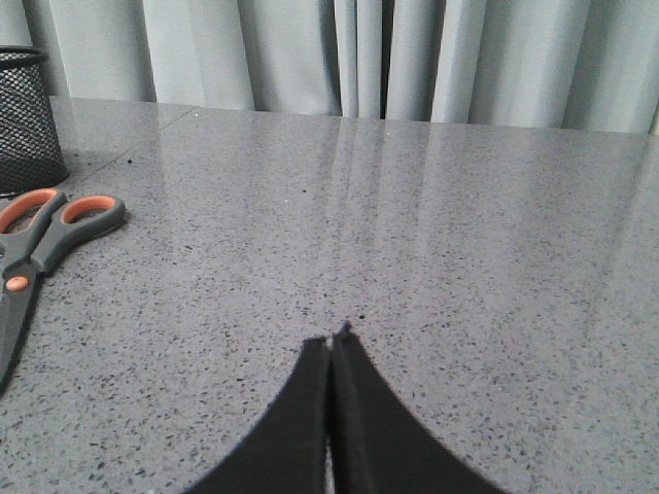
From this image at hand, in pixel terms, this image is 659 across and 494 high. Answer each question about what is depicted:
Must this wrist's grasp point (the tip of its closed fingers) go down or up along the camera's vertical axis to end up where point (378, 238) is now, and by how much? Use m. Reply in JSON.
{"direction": "up", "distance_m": 0.031}

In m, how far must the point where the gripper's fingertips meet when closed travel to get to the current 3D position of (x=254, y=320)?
0.143

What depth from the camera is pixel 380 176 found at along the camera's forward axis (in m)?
0.450

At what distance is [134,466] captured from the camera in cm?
17.8

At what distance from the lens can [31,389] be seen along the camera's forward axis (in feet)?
0.684

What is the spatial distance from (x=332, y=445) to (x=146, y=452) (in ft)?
0.396

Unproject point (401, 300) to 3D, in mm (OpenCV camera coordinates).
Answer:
(37, 35, 275)

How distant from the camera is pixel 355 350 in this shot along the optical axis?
10.3cm

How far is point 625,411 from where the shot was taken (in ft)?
0.686

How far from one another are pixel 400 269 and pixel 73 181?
280 mm

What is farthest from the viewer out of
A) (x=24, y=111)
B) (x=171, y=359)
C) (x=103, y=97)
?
(x=103, y=97)

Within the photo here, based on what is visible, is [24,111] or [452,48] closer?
[24,111]

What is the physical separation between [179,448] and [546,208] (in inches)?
12.64

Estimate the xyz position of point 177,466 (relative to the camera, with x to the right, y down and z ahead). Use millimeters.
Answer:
(-55, 81, 179)

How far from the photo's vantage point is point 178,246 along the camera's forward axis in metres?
0.320

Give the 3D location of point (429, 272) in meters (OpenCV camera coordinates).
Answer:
(0.058, 0.021, 0.302)

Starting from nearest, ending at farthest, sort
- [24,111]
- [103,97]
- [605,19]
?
1. [24,111]
2. [605,19]
3. [103,97]

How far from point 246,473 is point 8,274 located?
0.869 feet

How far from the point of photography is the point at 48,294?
0.268 metres

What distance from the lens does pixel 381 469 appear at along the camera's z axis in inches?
2.55

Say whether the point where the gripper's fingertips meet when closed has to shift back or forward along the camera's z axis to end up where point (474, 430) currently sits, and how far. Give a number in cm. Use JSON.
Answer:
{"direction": "forward", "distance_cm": 8.0}

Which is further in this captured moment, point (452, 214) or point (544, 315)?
point (452, 214)

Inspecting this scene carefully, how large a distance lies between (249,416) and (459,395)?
0.087m

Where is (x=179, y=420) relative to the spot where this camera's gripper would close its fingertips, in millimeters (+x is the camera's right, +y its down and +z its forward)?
(-60, 40, 80)

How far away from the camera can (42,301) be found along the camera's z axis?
0.263 m

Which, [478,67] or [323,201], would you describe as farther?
[478,67]

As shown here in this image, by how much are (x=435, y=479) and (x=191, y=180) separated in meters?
0.394
